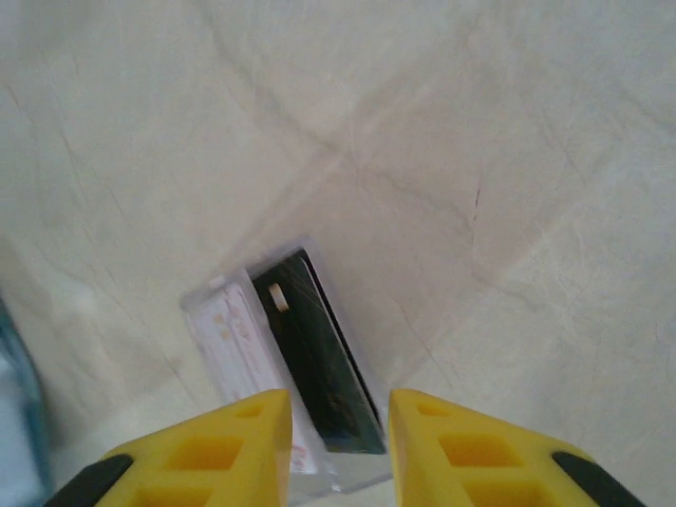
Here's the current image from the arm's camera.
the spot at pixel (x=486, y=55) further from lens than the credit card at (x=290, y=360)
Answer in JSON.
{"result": true}
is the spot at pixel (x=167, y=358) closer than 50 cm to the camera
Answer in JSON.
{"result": true}
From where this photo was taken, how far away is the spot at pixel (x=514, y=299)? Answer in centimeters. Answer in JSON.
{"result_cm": 22.9}
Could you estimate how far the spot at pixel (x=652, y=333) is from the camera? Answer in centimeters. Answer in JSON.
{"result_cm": 22.6}
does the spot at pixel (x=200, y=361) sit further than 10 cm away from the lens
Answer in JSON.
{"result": true}
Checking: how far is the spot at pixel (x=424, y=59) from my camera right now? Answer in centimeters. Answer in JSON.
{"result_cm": 23.9}
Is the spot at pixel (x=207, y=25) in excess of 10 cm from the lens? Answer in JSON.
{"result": true}
